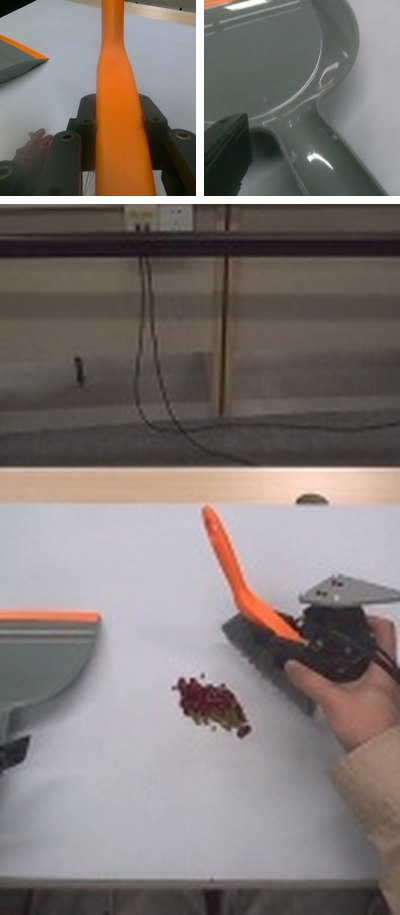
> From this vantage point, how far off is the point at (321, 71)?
The depth is 17.7 cm.
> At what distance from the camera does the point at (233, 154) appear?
Roughly 8.0 cm from the viewpoint.
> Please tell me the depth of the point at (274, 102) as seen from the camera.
It's 16.0 cm away.
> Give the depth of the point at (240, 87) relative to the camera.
Roughly 16.7 cm from the viewpoint.
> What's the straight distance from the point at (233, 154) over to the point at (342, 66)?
It's about 12.1 cm.
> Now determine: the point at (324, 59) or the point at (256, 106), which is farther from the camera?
the point at (324, 59)
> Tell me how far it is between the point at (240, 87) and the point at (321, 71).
Approximately 5.8 cm.
